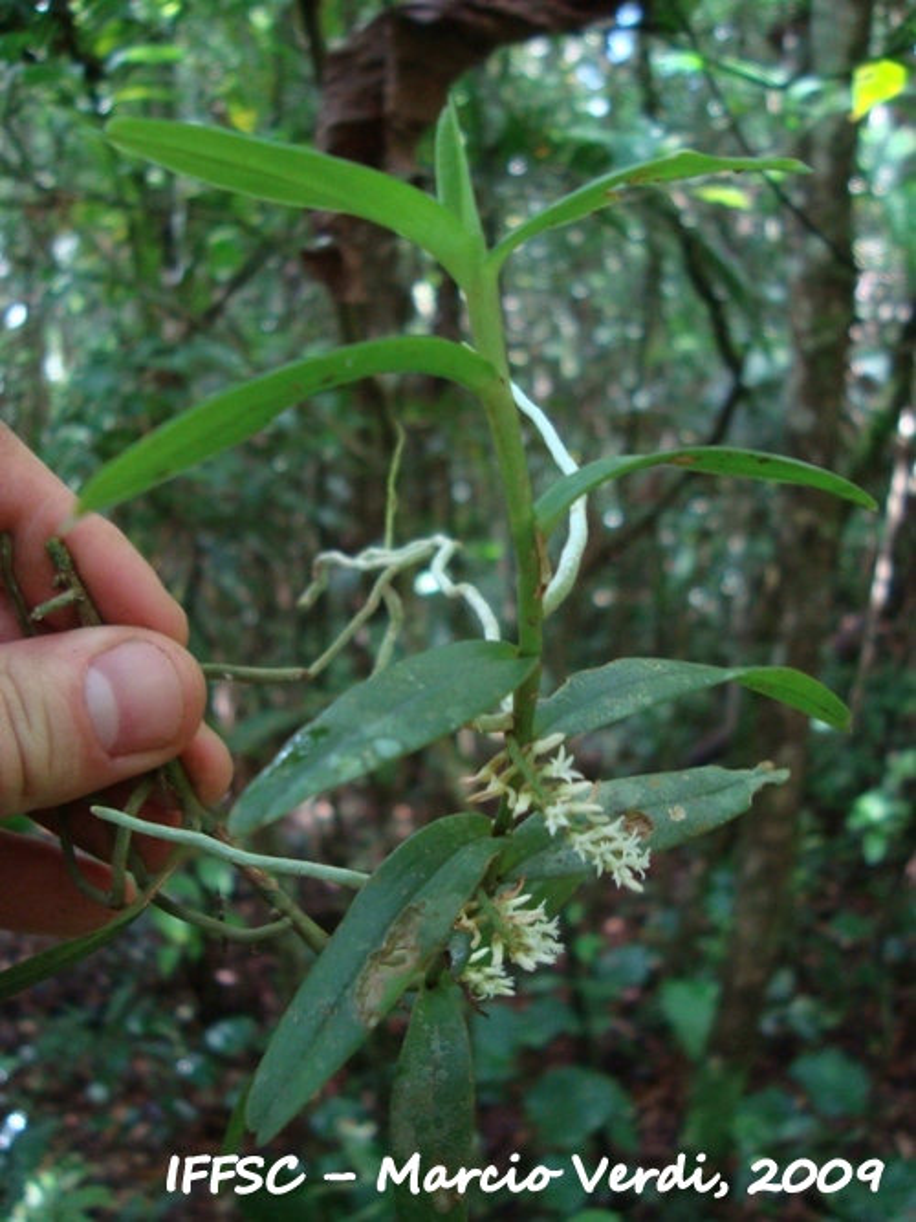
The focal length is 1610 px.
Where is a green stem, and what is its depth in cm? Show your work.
Position in the image: (513, 488)
Opposite edges: (484, 264), (528, 741)
Size in pixels = sqrt((528 - 484)^2 + (741 - 264)^2) = 479 px
True size ≈ 7.4 cm
Depth = focal length * true size / size in pixels = 1610 * 7.4 / 479 = 24.9 cm
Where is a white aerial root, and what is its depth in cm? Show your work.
Position in the image: (576, 508)
Opposite edges: (519, 387), (567, 596)
Size in pixels = sqrt((567 - 519)^2 + (596 - 387)^2) = 214 px
True size ≈ 3.7 cm
Depth = focal length * true size / size in pixels = 1610 * 3.7 / 214 = 27.8 cm
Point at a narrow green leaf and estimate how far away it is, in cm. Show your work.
Position in the image: (266, 405)
Opposite edges: (83, 490), (453, 343)
Size in pixels = sqrt((453 - 83)^2 + (490 - 343)^2) = 398 px
True size ≈ 5.5 cm
Depth = focal length * true size / size in pixels = 1610 * 5.5 / 398 = 22.2 cm
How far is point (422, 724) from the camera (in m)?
0.225
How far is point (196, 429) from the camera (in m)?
0.219
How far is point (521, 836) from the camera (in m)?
0.268
